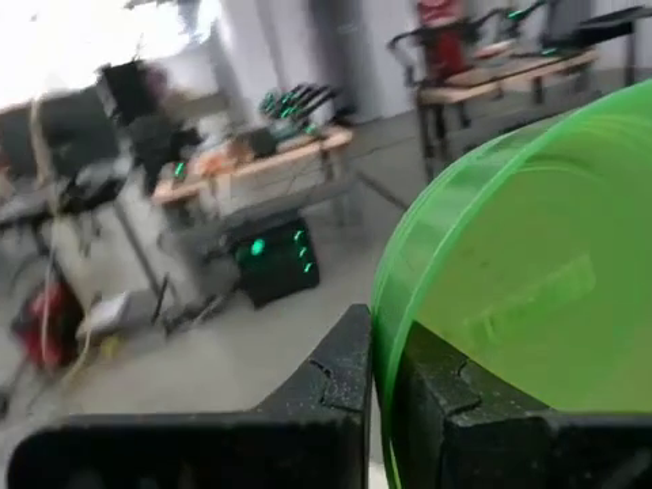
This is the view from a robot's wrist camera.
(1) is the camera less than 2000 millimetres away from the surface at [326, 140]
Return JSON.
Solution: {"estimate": false}
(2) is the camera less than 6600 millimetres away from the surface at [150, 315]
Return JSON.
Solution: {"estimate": true}
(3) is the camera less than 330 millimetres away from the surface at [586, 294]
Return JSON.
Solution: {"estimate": true}
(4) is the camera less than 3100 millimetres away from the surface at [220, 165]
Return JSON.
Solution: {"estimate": true}
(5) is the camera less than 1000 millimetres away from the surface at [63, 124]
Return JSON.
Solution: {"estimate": false}
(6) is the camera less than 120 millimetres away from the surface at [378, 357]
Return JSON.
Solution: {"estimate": true}
